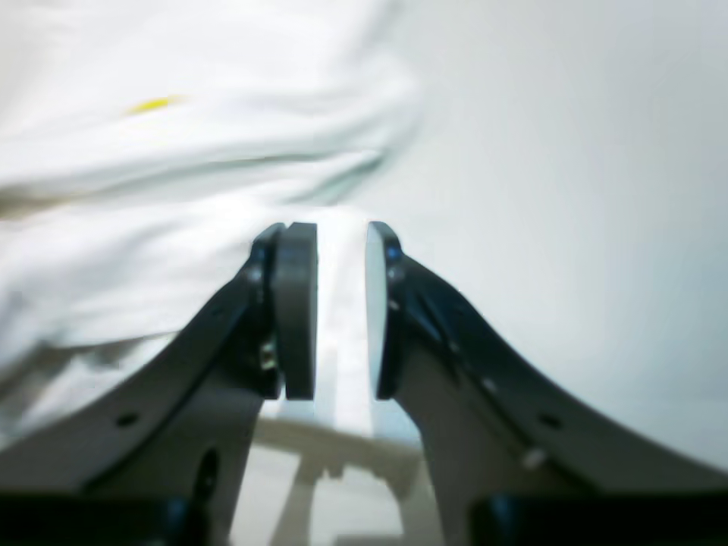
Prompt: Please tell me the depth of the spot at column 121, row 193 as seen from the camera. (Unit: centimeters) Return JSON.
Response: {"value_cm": 23.6}

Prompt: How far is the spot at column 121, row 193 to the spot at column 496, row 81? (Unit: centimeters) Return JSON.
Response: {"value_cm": 24.2}

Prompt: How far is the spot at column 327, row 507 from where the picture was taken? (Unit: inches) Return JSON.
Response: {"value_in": 7.5}

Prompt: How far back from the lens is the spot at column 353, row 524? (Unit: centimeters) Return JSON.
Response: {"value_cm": 18.8}

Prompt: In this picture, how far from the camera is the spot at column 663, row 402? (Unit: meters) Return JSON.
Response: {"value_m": 0.204}

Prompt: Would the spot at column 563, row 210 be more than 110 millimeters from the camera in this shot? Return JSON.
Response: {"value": true}

